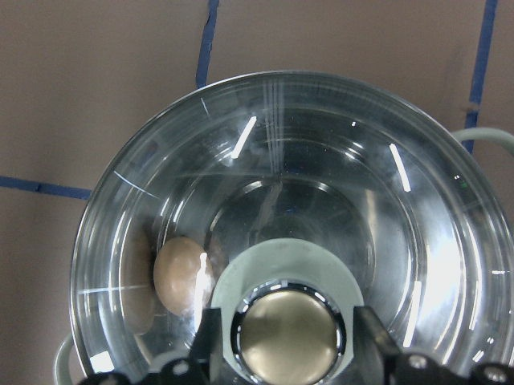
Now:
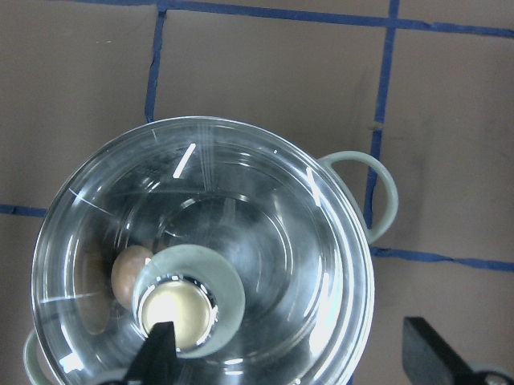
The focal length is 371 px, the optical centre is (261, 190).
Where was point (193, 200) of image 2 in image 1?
[257, 185]
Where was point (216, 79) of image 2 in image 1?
[282, 44]
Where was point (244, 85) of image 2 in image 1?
[315, 52]
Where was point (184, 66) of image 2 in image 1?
[245, 27]
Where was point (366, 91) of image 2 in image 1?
[461, 65]
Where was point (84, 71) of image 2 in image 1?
[127, 29]
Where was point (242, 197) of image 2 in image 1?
[316, 182]
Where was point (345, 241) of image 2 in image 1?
[472, 238]
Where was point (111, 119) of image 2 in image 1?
[156, 87]
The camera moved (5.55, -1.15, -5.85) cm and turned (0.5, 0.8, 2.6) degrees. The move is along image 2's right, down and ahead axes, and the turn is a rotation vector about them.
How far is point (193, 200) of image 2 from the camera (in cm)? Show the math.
Same point in image 1: (257, 185)
Lens distortion: small
With the camera's turn undone = (257, 185) rotated by (-0.5, -0.8, -2.6) degrees = (252, 189)
Shift in x = 252 - 193 = 59 px
Pixels from centre = 252 - 261 = -9 px
Depth = (focal length · move right - pixels from centre · move ahead) / shift = (371 · 5.55 - (-9) · (-5.85)) / 59 = (2059.05 - 52.65) / 59 = 2006.4 / 59 = 34.0 cm
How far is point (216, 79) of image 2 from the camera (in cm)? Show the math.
Same point in image 1: (282, 44)
Lens distortion: small
With the camera's turn undone = (282, 44) rotated by (-0.5, -0.8, -2.6) degrees = (270, 47)
Shift in x = 270 - 216 = 54 px
Pixels from centre = 270 - 261 = 9 px
Depth = (focal length · move right - pixels from centre · move ahead) / shift = (371 · 5.55 - 9 · (-5.85)) / 54 = (2059.05 - (-52.65)) / 54 = 2111.7 / 54 = 39.1 cm
